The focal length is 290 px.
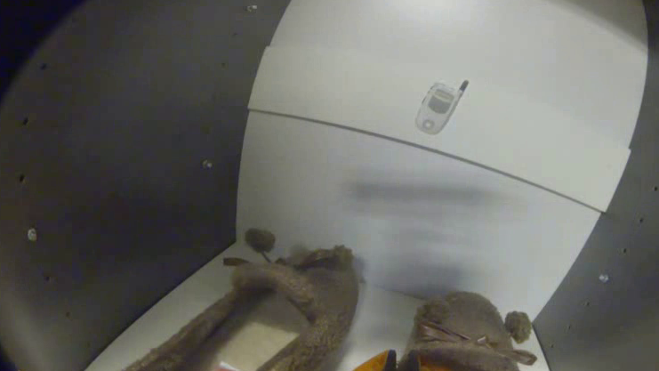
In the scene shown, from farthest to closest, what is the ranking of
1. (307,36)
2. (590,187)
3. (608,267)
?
(307,36), (590,187), (608,267)

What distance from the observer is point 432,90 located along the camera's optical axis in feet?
0.72

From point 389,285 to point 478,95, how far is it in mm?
218

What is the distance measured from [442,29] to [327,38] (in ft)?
0.32

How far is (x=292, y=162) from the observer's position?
0.891 ft

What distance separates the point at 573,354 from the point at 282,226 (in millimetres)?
308

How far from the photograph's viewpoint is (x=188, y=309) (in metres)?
0.20

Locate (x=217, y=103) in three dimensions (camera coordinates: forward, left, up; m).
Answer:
(0.227, 0.098, 0.081)

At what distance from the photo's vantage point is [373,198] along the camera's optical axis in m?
0.25

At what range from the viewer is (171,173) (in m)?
0.20

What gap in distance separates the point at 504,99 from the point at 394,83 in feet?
0.30

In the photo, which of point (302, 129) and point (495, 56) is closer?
point (495, 56)

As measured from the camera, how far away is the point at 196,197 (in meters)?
0.24

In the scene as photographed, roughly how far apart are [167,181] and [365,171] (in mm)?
163

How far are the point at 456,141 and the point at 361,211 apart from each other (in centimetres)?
10.8

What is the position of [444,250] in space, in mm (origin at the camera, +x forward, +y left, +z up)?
(243, -103, -67)

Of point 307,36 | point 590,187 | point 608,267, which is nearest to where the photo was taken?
point 608,267

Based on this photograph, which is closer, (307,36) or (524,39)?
(524,39)

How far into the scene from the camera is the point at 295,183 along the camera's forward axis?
275mm

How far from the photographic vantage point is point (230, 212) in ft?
0.97

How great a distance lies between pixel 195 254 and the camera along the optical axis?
0.807ft

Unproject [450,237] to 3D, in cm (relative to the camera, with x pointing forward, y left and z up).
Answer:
(23.9, -10.7, -5.2)
